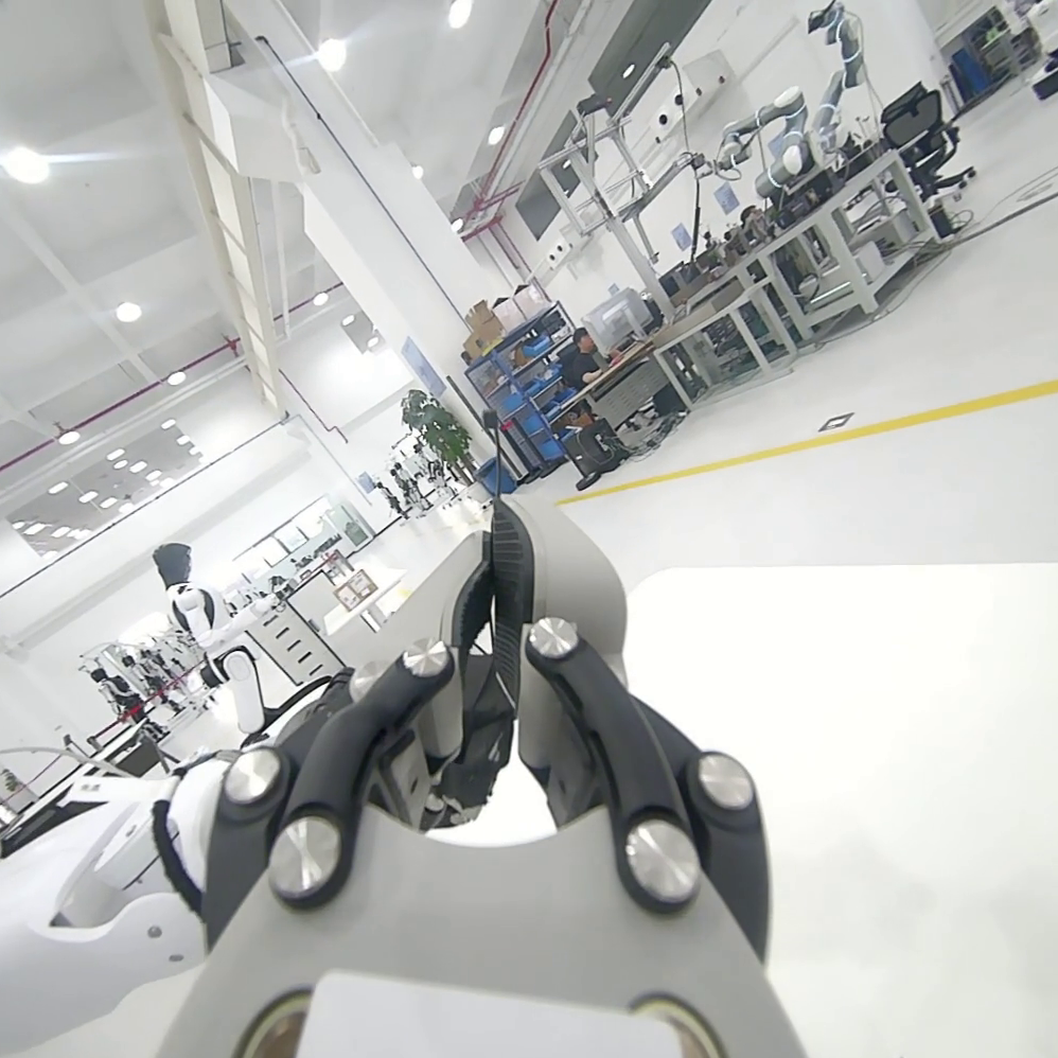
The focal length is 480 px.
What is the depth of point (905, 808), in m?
0.312
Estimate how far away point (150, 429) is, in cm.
644.3
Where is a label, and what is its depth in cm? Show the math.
Location: (382, 1047)
Endpoints: (300, 1045), (680, 1045)
Size in the image = 680 - 300 = 380 px
Actual size ≈ 3.7 cm
Depth = focal length × actual size / size in the image = 480 × 3.7 / 380 = 4.7 cm
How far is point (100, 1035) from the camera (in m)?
1.853
